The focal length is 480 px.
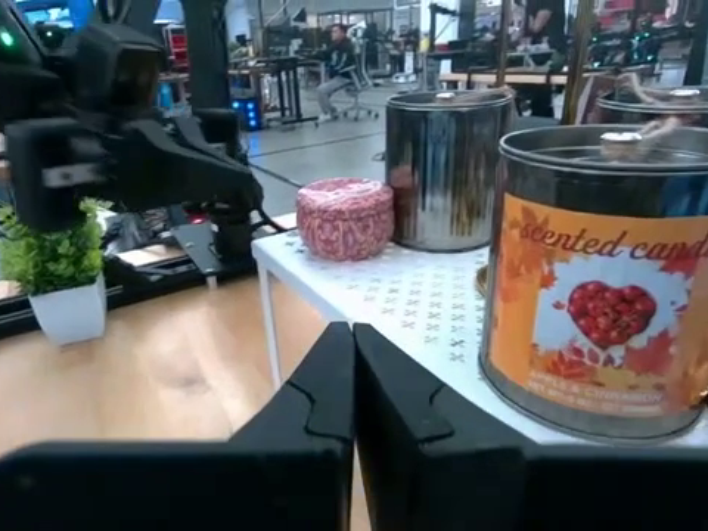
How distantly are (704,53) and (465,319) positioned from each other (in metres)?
4.872

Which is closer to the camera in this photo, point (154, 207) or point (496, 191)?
point (496, 191)

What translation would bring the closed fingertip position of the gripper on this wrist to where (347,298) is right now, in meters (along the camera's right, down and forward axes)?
(-0.004, 0.000, 0.145)

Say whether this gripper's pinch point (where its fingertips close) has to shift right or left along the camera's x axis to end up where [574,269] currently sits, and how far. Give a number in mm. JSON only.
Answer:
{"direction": "right", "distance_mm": 65}

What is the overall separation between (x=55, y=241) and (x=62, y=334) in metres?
0.105

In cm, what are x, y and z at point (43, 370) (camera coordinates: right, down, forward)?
(-31.1, 10.6, 45.0)

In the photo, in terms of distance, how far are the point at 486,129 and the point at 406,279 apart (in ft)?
0.327

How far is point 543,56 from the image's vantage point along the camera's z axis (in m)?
3.453

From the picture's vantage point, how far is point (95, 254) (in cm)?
46.6

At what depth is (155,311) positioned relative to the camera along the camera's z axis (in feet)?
1.805

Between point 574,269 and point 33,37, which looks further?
point 33,37

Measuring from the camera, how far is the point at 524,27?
11.329 feet

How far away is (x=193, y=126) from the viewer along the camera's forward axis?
0.326 m

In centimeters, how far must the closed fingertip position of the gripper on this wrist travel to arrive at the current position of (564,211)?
7.8

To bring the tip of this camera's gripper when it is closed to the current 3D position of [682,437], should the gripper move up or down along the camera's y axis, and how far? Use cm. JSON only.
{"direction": "down", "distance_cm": 3.7}

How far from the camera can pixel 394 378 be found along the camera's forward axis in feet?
0.255

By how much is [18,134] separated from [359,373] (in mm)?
263

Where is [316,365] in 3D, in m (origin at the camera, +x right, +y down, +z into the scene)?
(-0.007, 0.017, 0.081)

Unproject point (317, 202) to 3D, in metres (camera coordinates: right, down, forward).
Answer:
(-0.023, -0.038, 0.291)

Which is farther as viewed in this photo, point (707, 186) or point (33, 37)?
point (33, 37)

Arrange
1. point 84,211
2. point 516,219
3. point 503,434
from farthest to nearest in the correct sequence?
point 84,211, point 516,219, point 503,434

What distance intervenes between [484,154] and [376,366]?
23.3 cm

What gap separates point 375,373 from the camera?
0.080 meters

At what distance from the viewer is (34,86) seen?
294mm

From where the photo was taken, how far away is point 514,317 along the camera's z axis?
0.168 m

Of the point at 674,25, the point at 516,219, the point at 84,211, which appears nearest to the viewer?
the point at 516,219
